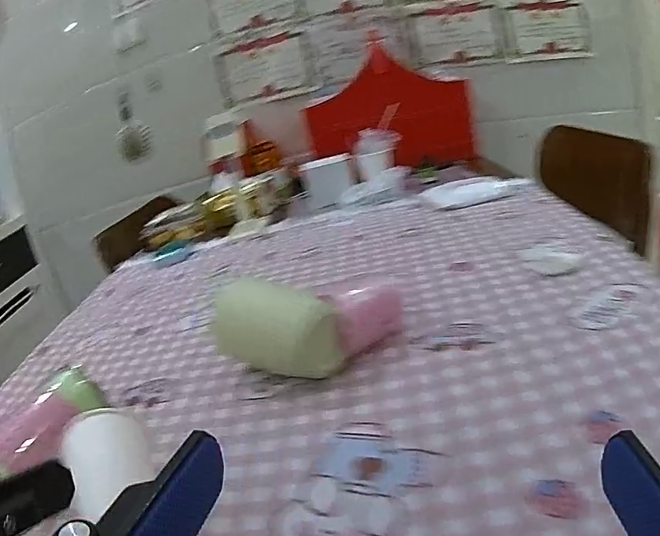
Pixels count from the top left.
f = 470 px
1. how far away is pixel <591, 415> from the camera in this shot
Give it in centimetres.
Close to 27.0cm.
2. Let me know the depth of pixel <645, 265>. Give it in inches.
Depth: 17.3in.
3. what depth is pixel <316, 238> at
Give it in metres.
Pixel <316, 238> sits about 0.773m away.
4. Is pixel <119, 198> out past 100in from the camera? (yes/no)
No
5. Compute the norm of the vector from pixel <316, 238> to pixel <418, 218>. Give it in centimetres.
About 16.8cm.
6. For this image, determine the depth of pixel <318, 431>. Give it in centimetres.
Estimated at 33.3cm.
